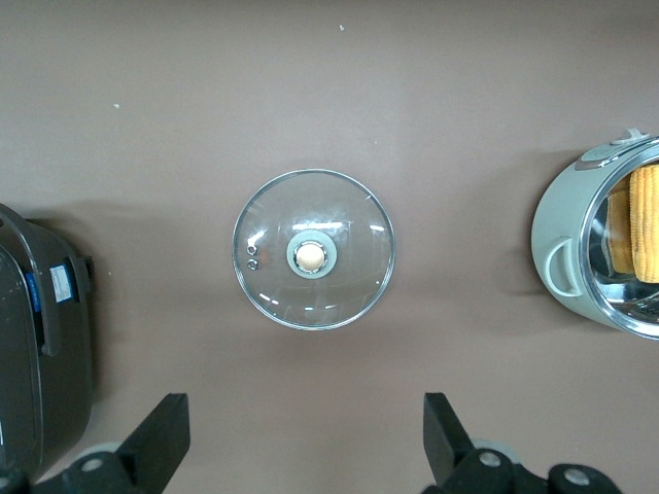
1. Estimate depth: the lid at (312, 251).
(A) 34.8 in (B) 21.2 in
(B) 21.2 in
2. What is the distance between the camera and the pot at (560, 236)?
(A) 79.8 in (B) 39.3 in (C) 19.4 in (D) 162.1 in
(C) 19.4 in
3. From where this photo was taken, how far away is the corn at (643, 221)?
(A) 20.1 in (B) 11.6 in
(A) 20.1 in
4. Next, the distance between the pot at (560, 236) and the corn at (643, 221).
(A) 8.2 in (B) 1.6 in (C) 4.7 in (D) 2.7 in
(C) 4.7 in
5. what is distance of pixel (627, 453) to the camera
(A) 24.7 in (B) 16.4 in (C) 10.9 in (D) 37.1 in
(A) 24.7 in
